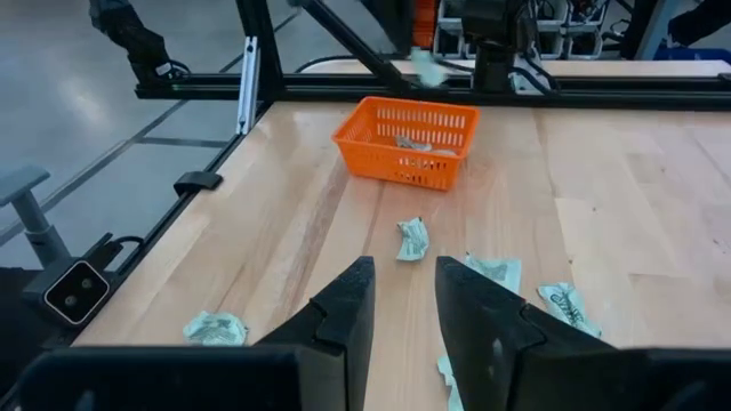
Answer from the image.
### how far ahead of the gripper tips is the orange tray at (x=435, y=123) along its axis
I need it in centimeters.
38.8 centimeters from the fingertips.

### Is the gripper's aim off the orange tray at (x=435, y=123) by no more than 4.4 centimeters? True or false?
False.

